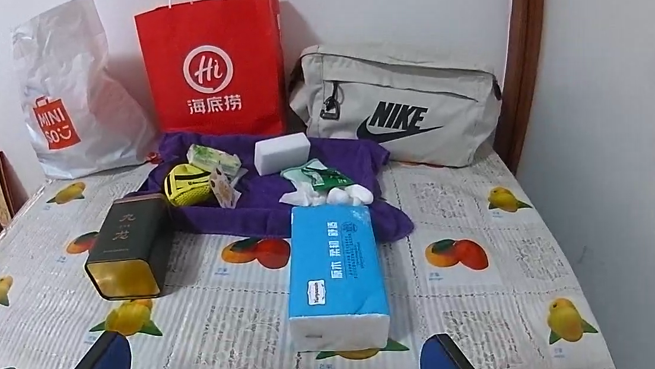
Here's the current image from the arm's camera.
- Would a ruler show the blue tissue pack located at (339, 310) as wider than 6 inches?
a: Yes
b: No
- b
